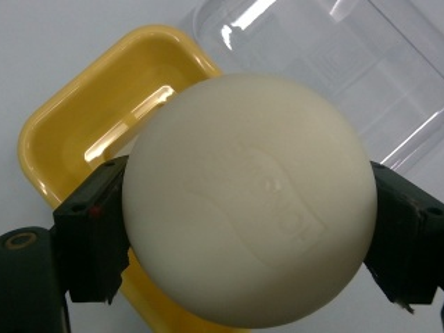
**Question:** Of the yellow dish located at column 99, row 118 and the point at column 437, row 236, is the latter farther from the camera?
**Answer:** Nope.

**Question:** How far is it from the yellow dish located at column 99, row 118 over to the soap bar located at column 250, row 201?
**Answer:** That's roughly 4.2 inches.

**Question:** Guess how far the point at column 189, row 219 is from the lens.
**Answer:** It's roughly 2.9 inches from the lens.

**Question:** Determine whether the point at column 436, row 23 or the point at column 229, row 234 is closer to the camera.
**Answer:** That's the point at column 229, row 234.

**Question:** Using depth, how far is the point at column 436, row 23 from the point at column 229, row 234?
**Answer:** They're about 7.2 inches apart.

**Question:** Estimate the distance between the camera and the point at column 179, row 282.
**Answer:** I'd say 2.9 inches.

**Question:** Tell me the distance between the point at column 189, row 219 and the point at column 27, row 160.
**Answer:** Roughly 3.5 inches in a straight line.

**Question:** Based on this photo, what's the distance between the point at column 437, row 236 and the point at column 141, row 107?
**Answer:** Around 5.2 inches.

